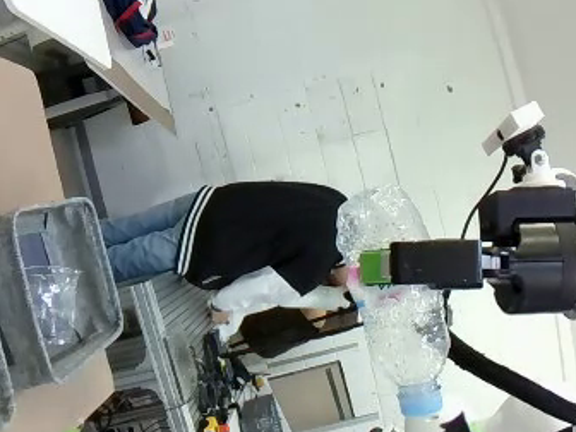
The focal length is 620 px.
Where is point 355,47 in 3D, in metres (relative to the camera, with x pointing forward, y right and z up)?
(3.414, 0.388, 0.952)

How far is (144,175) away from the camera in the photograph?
135.36 inches

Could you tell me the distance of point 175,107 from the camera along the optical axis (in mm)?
3413

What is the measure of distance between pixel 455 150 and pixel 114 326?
2867 millimetres

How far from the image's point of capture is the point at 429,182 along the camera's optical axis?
137.11 inches

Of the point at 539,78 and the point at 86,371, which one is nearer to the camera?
the point at 86,371

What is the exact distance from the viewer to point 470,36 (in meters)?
3.423

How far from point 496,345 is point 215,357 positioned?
1838 millimetres

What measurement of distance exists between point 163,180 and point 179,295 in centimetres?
128.7

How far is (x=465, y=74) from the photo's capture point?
344.4 centimetres

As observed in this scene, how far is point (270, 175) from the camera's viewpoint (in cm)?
345.6

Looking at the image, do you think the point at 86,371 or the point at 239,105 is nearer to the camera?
the point at 86,371

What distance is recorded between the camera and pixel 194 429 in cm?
202.5

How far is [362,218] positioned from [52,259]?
0.647 m

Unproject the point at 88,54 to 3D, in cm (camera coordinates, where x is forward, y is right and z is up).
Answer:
(139.5, -46.6, 39.3)

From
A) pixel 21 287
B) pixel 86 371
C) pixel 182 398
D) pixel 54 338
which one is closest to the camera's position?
pixel 21 287

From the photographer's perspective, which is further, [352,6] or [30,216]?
[352,6]

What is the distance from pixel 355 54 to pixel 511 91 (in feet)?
3.082

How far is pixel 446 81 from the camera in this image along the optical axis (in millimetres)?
3447

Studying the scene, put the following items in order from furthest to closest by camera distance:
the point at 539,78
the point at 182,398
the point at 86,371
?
1. the point at 539,78
2. the point at 182,398
3. the point at 86,371

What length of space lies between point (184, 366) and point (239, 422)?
1.702ft

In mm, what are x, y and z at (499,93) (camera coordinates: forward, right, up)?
(3457, 1236, 727)

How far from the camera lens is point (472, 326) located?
3521 mm
